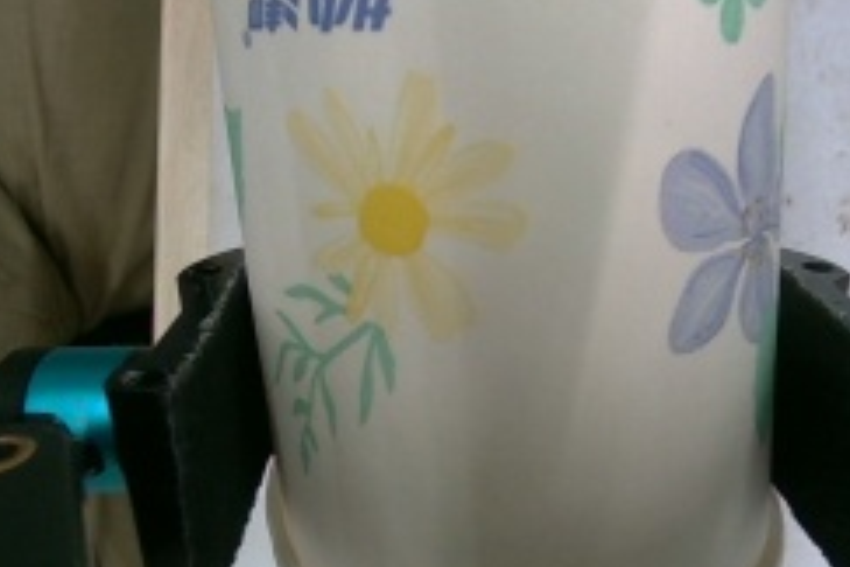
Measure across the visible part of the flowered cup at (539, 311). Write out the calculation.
Real size: about 5.8 cm
Opposite edges: (257, 311), (774, 311)
Apparent size = 774 - 257 = 517 px
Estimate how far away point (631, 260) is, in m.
0.07
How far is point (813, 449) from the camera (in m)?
0.09
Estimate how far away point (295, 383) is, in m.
0.09
